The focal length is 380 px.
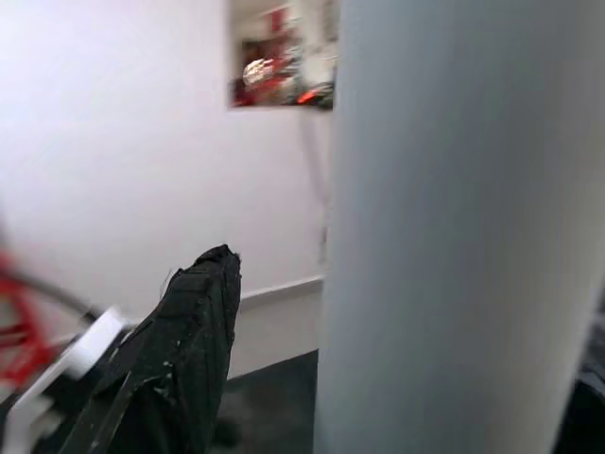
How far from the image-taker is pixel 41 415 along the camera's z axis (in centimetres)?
20.0

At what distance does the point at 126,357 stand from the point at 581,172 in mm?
70

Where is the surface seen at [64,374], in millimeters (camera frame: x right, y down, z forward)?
(-127, 81, 204)

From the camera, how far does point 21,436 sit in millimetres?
196

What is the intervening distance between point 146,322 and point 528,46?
7.3 cm

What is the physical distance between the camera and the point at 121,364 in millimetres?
63

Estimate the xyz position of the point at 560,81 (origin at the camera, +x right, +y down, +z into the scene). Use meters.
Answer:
(0.030, -0.017, 0.045)

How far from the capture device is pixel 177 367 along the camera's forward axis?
63 mm

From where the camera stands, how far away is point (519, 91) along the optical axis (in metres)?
0.04

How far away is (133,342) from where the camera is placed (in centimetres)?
6.7

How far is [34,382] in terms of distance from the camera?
0.654 feet

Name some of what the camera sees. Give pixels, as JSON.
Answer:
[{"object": "leg", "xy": [444, 228]}]

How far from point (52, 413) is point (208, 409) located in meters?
0.19

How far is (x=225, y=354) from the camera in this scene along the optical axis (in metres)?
0.08
